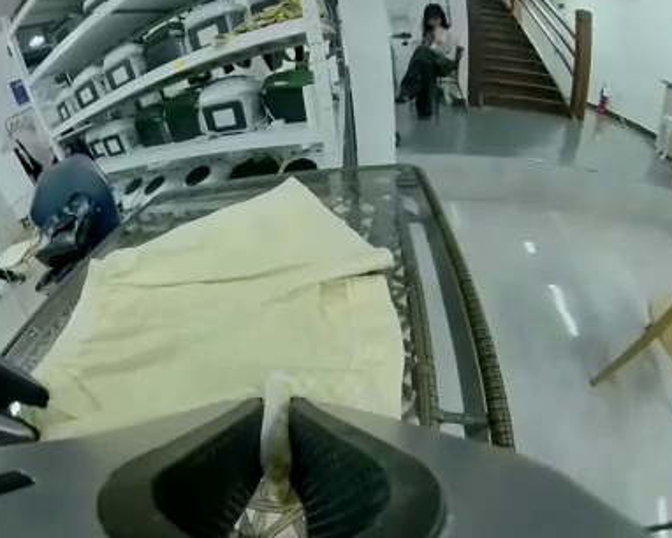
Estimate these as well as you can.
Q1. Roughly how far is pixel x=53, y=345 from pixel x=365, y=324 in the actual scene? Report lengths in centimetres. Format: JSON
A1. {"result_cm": 37.0}

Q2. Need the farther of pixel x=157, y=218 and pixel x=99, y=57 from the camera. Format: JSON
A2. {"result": "pixel x=99, y=57"}

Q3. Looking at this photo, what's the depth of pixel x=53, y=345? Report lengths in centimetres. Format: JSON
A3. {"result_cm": 20.6}

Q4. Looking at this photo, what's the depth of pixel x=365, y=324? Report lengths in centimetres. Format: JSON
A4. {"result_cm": 22.5}

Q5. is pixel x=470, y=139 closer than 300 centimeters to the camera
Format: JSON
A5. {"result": true}

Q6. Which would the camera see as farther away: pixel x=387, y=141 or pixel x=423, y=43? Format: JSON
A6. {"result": "pixel x=423, y=43"}

